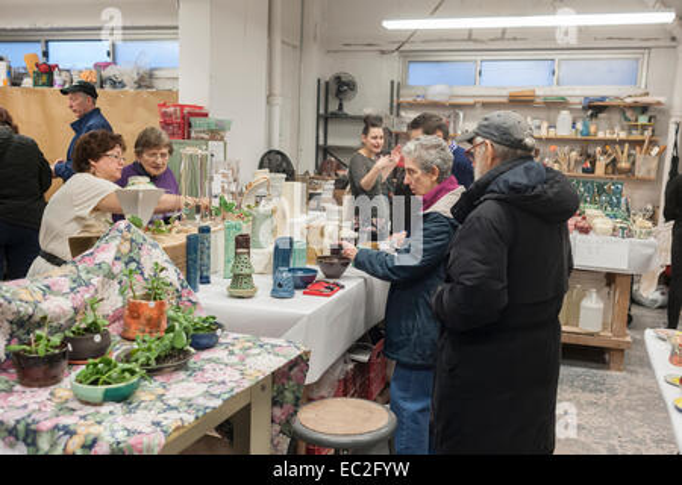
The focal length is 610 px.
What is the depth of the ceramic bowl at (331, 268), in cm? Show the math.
Opposite edges: (317, 262), (350, 262)
Real span ≈ 15.6 cm
Span in pixels = 350 - 317 = 33 px
Depth = focal length * real span / span in pixels = 610 * 15.6 / 33 = 288.4 cm
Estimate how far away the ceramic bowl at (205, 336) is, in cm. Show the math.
Opposite edges: (190, 341), (221, 328)
Real span ≈ 10.1 cm
Span in pixels = sqrt((221 - 190)^2 + (341 - 328)^2) = 34 px
Depth = focal length * real span / span in pixels = 610 * 10.1 / 34 = 181.2 cm
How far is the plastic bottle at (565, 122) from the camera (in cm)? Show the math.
Opposite edges: (564, 109), (564, 135)
Real span ≈ 33.6 cm
Span in pixels = 135 - 109 = 26 px
Depth = focal length * real span / span in pixels = 610 * 33.6 / 26 = 788.3 cm
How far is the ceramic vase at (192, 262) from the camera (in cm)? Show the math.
Opposite edges: (192, 233), (192, 290)
Real span ≈ 23.5 cm
Span in pixels = 290 - 233 = 57 px
Depth = focal length * real span / span in pixels = 610 * 23.5 / 57 = 251.5 cm
